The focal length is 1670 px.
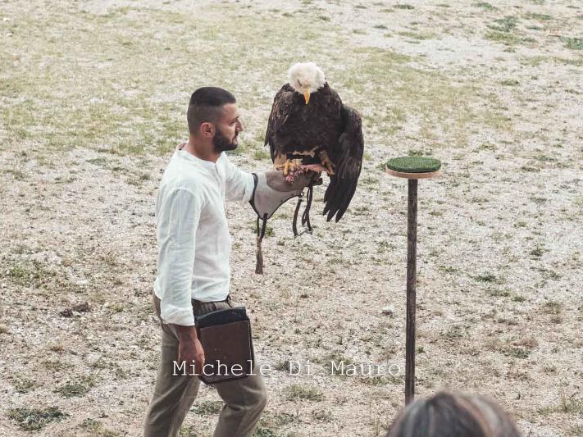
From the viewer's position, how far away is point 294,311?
12.1m

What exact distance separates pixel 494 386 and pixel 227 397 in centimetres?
347

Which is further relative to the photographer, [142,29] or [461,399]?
[142,29]

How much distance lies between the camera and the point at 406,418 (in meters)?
2.96

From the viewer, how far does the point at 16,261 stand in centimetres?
1301

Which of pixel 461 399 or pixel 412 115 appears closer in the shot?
pixel 461 399

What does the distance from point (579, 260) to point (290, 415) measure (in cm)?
516

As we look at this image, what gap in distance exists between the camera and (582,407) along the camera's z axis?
986cm

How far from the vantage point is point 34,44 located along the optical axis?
1056 inches

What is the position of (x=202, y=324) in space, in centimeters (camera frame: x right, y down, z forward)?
(-37, 44, 704)

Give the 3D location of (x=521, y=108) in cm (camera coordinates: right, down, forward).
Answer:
(320, -153, 2329)

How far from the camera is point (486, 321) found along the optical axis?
1199 centimetres

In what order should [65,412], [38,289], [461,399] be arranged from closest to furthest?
[461,399]
[65,412]
[38,289]

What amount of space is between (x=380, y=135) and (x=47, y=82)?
5195mm

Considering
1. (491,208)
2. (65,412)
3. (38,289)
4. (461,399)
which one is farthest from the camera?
(491,208)

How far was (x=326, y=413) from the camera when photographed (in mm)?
9665

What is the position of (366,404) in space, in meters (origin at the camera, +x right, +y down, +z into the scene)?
(0.44, 1.10, 9.89)

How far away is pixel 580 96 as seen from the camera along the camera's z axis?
81.0ft

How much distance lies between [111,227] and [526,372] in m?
5.08

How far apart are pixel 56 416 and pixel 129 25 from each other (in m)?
21.3

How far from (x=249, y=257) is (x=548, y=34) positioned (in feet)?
63.8

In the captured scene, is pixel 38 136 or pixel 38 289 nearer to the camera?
pixel 38 289

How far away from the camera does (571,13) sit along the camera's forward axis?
117 ft
